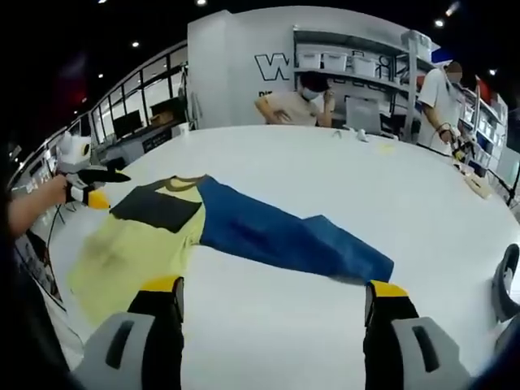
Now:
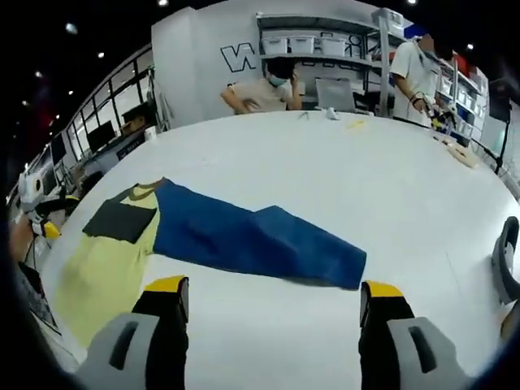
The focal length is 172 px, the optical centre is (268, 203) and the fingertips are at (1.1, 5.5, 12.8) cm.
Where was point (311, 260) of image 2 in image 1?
[351, 263]
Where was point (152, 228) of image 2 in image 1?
[197, 221]
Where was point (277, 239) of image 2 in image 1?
[325, 243]
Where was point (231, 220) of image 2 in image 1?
[280, 223]
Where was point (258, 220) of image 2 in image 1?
[308, 226]
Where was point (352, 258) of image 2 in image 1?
[383, 265]
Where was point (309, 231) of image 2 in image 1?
[350, 240]
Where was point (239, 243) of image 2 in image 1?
[289, 244]
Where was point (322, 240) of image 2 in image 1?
[360, 247]
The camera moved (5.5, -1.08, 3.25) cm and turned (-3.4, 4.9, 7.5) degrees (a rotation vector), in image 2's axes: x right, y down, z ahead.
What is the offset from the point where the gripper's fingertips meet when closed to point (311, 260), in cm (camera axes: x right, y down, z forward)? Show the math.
Match in image 1: (351, 263)
Lens distortion: too large to triangulate
Depth by eye ≈ 18.4 cm
Right of the camera ≈ 4.9 cm
Down from the camera ≈ 6.5 cm
From the fingertips = (right, down, depth) - fingertips = (4.9, 6.5, 18.4) - (1.1, 5.5, 12.8) = (3.8, 1.0, 5.6) cm
Between the fingers? no
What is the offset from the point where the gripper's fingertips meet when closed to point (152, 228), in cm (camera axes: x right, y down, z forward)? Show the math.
Match in image 1: (197, 221)
Lens distortion: too large to triangulate
Depth by eye ≈ 25.4 cm
Right of the camera ≈ -20.7 cm
Down from the camera ≈ 4.6 cm
From the fingertips = (right, down, depth) - fingertips = (-20.7, 4.6, 25.4) - (1.1, 5.5, 12.8) = (-21.8, -0.9, 12.6) cm
Between the fingers? no
